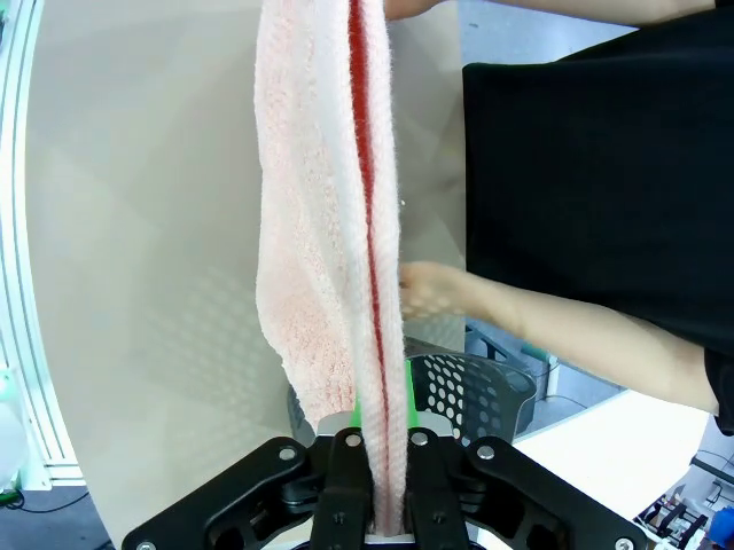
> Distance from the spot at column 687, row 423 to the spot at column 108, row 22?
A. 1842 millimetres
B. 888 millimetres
A
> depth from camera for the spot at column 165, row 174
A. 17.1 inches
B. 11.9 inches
A
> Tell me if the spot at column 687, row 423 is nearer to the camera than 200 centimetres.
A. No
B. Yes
B
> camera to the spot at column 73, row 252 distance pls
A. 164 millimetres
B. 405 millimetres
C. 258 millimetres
B
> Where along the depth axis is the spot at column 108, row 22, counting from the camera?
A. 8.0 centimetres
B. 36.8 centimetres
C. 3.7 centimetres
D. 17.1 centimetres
B
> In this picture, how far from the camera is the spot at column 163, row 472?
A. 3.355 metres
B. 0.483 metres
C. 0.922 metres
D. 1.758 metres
B
